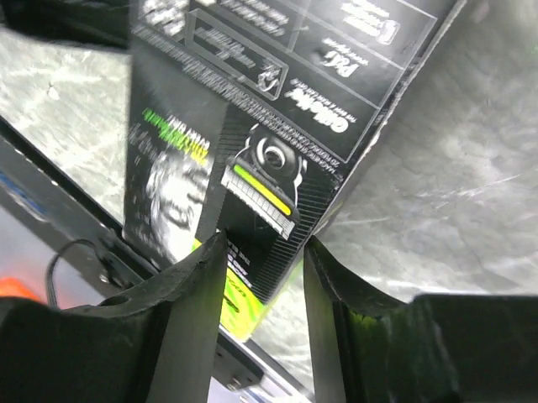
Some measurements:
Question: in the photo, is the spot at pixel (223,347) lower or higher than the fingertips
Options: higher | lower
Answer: lower

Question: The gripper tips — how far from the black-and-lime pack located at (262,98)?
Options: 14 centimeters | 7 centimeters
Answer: 7 centimeters

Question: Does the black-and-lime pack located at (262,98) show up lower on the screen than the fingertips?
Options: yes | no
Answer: no

